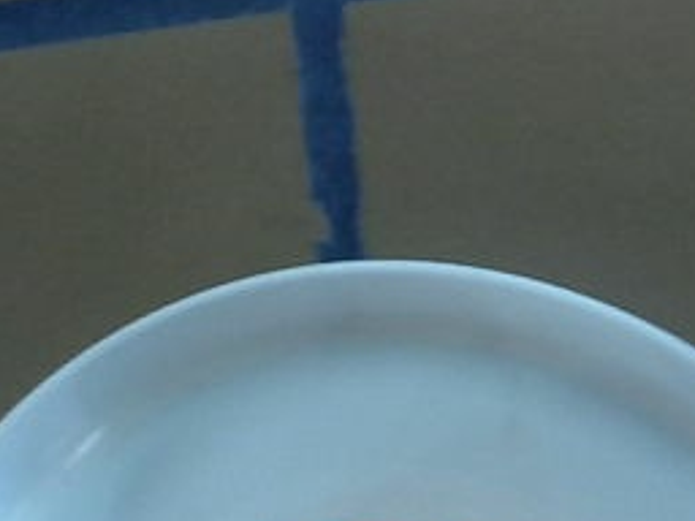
> In this picture, how far from the camera is the spot at pixel (153, 166)? [cm] Digits only.
25.4
> What's the z-distance of the spot at pixel (77, 462) from the camera? [cm] Digits only.
25.6
> Straight-line distance, the spot at pixel (536, 166) to the spot at pixel (210, 316)? [cm] Digits only.
6.9
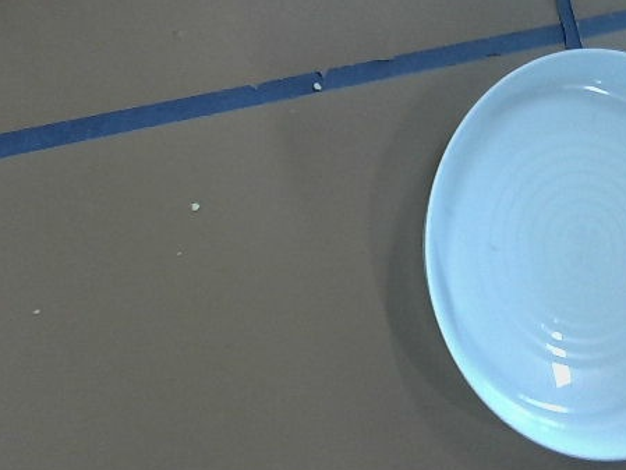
> In this picture, how far from the camera is the spot at pixel (255, 434)? [cm] Digits only.
28.7
> What's the z-distance of the spot at pixel (360, 144) from the camera? [cm] Digits only.
30.4
> Straight-line distance, the spot at pixel (236, 46) to the spot at pixel (112, 110)? [cm] Digits only.
6.3
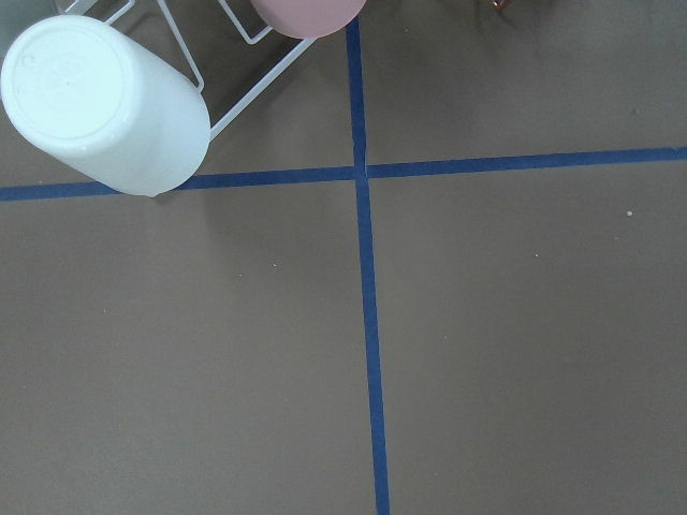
> In this picture, how far from the camera is the spot at pixel (274, 203)? [cm] Digits only.
35.9
> What's the z-distance of the spot at pixel (608, 379) from the camera? [cm] Digits only.
37.0
> Straight-line distance, the spot at pixel (274, 203) to the spot at pixel (450, 491)? [cm] Digits only.
24.8
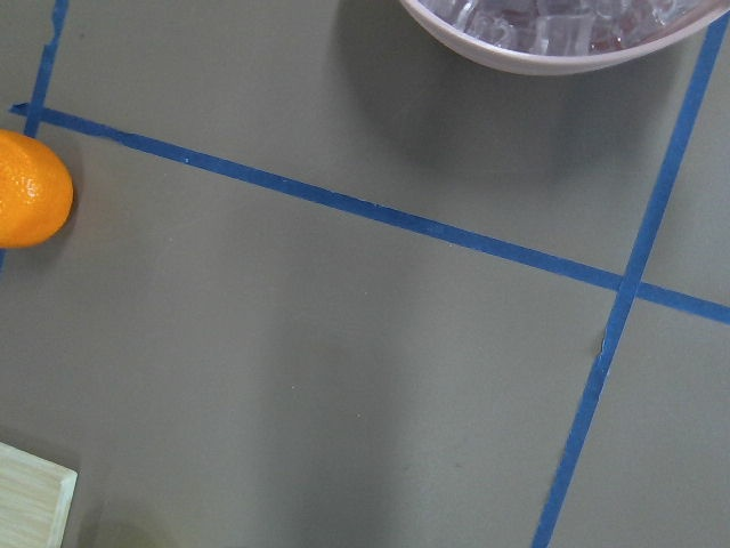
> In this picture, how far from the camera is the spot at pixel (496, 532)? [cm] Digits only.
33.4
> What's the z-distance of the spot at pixel (257, 258) from the camera? [cm] Digits only.
34.3
> Straight-line distance, the spot at pixel (496, 532) to the spot at pixel (564, 143)? [cm] Digits only.
24.6
